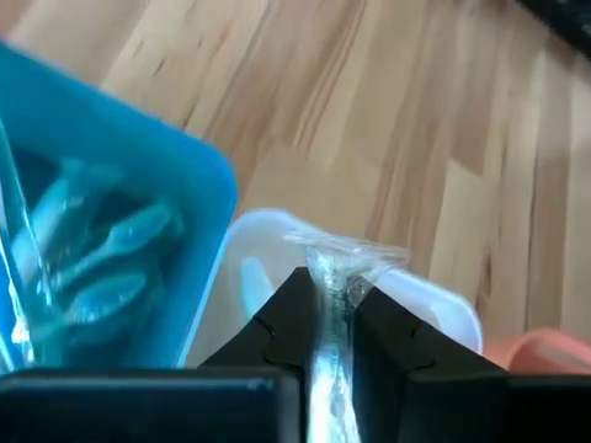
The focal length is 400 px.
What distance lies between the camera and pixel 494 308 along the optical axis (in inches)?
11.01

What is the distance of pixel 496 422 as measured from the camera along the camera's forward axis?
37 mm

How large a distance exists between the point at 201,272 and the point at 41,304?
0.054 m

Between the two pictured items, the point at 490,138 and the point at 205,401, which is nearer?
the point at 205,401

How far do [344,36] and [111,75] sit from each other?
0.513 ft

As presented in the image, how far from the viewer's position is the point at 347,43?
0.275m

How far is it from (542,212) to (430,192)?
4.65 inches

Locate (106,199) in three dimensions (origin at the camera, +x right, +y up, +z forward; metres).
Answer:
(-0.085, 0.010, 0.177)

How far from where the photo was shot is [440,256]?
0.881ft

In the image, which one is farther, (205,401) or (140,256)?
(140,256)

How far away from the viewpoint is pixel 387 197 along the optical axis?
0.855 feet

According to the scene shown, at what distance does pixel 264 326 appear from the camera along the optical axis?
0.072 m

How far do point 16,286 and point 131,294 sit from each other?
51 mm

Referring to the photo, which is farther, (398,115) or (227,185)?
(398,115)

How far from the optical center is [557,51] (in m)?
0.389

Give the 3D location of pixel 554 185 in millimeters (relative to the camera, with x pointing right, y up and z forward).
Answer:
(220, 31, 341)

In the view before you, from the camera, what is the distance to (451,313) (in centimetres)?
18.1

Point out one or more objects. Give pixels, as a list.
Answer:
- clear toothbrush (325, 351)
